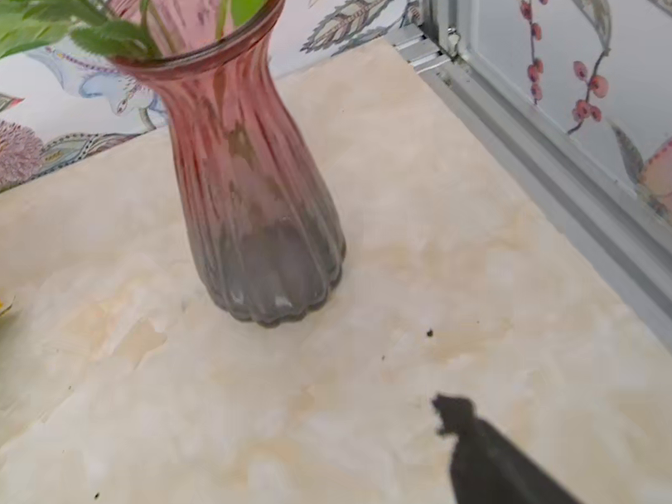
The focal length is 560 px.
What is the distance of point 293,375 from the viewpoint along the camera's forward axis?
0.373 metres

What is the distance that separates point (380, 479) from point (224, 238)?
0.476 feet

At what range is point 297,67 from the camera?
57.2 centimetres

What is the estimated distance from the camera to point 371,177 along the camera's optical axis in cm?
45.6

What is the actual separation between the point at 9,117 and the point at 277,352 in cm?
33.8

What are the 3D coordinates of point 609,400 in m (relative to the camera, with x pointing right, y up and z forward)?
(0.131, -0.066, 0.354)

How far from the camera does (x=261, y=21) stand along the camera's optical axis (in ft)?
0.754

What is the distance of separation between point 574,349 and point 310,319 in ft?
0.478

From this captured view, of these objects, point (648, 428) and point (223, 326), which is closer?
point (648, 428)

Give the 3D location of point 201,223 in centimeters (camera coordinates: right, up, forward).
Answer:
(-8.1, 1.6, 33.3)

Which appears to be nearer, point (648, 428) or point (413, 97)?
point (648, 428)

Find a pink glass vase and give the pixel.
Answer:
[248,150]

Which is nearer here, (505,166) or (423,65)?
(505,166)

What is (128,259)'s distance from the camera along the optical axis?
0.438m

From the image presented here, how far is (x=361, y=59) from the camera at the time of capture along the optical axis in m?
0.542

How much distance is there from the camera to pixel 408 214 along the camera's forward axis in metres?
0.433

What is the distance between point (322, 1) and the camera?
0.530 meters

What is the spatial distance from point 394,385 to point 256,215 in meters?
0.124
